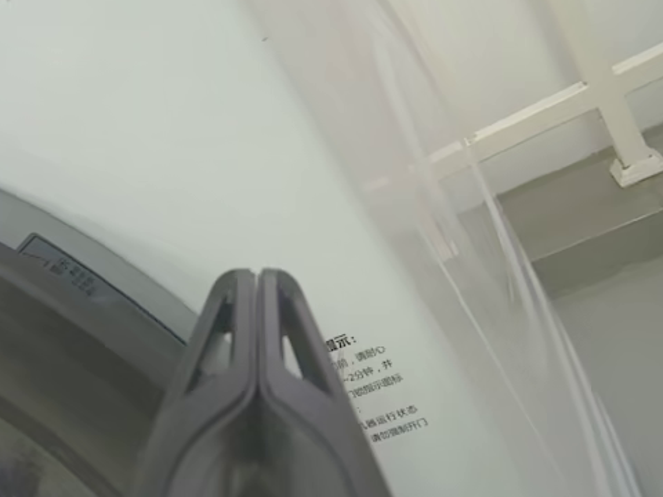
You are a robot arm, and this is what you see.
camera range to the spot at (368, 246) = 19 cm
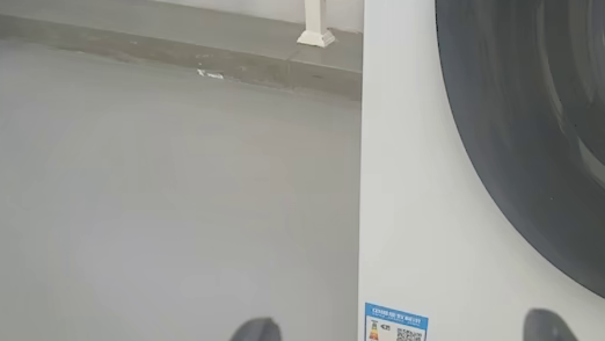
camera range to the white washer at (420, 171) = 42 cm
